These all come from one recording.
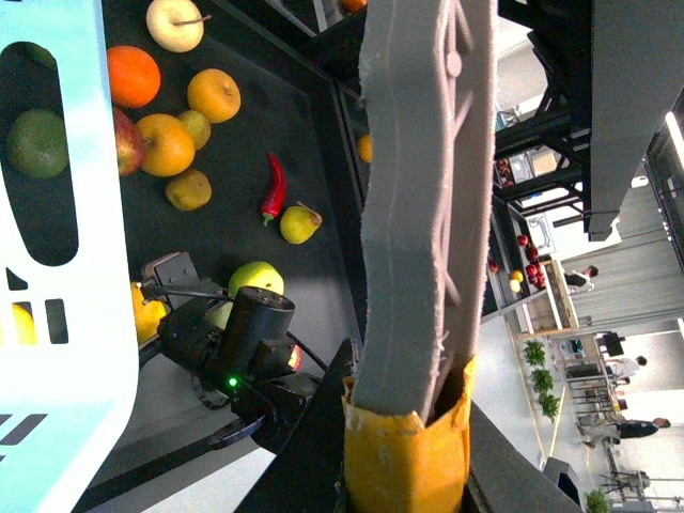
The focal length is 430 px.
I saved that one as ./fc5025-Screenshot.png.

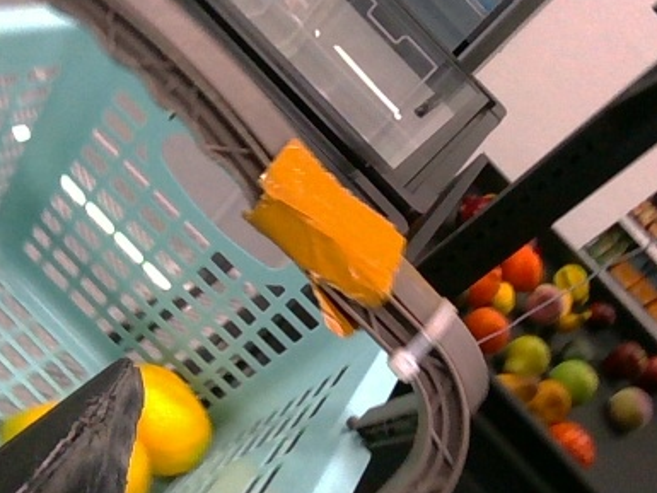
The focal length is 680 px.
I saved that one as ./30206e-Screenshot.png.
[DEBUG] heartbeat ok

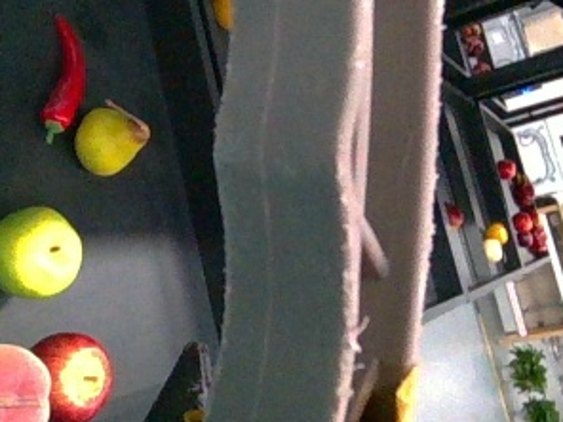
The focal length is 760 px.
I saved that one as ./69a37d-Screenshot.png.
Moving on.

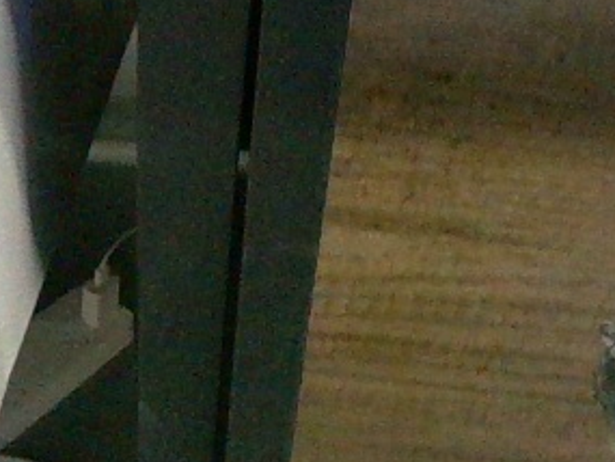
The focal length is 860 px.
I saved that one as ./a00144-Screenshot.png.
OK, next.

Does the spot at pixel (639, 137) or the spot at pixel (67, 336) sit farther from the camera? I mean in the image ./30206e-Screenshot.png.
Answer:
the spot at pixel (639, 137)
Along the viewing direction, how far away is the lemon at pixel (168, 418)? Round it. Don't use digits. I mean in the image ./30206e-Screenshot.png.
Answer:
forty-three centimetres
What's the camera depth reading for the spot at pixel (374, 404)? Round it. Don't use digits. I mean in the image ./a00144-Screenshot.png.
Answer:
thirty-seven centimetres
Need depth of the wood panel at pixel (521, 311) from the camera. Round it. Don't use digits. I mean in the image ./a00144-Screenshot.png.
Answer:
thirty-four centimetres
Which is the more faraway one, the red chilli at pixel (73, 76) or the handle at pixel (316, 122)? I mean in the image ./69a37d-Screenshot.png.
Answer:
the red chilli
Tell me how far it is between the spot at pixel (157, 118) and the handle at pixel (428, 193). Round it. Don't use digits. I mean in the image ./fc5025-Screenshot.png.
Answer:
fifty-nine centimetres
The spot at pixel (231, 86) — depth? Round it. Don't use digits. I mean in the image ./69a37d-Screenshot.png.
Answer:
six centimetres
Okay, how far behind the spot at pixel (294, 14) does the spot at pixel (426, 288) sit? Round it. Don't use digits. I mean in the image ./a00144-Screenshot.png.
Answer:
eight centimetres
